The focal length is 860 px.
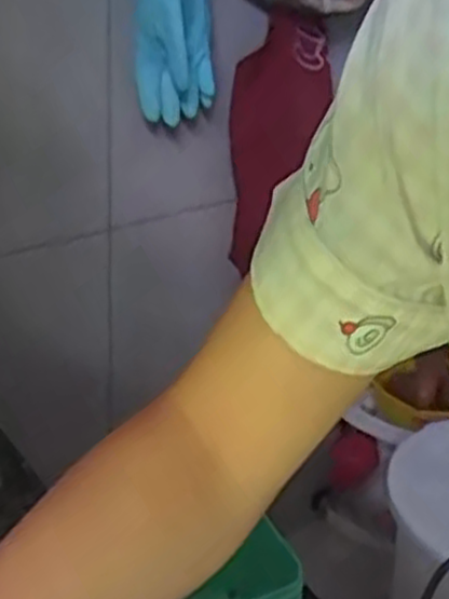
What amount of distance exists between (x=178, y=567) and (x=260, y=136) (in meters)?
0.97

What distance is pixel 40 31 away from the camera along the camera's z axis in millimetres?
1013

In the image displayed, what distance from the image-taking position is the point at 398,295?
1.037ft

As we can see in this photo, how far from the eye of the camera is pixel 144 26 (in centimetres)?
104.3

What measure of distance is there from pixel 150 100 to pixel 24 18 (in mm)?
195

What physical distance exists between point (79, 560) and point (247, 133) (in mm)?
987

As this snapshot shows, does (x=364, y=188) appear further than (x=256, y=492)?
No

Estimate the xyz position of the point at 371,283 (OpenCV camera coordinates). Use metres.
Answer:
(0.053, -0.006, 0.310)

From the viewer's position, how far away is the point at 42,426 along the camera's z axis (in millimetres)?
1267

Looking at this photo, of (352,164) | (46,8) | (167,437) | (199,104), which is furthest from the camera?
(199,104)

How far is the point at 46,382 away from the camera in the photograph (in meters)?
1.25

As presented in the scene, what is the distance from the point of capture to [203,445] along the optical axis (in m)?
0.35

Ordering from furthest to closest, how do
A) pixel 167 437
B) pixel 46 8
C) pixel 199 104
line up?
pixel 199 104, pixel 46 8, pixel 167 437

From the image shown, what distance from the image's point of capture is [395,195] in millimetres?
300

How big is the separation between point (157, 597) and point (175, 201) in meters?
0.95

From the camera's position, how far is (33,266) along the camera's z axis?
3.820 feet

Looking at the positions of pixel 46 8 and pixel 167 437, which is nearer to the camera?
pixel 167 437

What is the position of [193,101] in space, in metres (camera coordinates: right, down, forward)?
(-0.041, -0.264, 1.133)

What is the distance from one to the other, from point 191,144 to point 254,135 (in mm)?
96

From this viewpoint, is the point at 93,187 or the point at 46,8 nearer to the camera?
the point at 46,8

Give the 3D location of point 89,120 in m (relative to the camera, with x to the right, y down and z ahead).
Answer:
(-0.181, -0.239, 1.126)

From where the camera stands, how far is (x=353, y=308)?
1.047 feet

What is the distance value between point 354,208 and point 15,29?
0.79 metres
